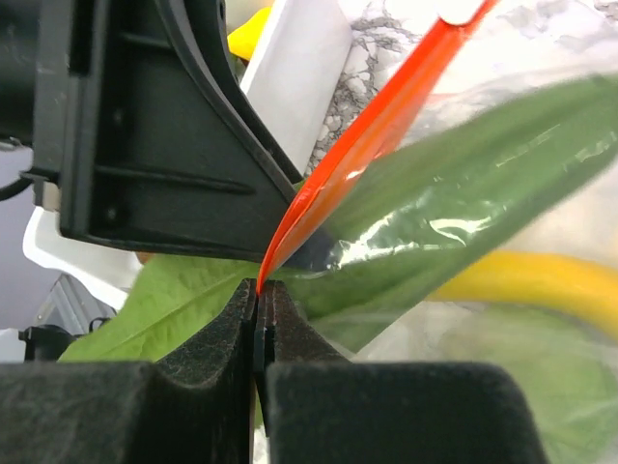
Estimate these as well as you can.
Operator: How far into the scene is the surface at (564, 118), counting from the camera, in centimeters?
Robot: 14cm
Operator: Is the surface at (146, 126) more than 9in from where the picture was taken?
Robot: No
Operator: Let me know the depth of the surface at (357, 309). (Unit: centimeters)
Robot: 16cm
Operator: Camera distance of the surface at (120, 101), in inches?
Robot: 5in
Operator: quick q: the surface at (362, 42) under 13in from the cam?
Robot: No
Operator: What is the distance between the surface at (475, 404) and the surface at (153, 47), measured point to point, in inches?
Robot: 5in
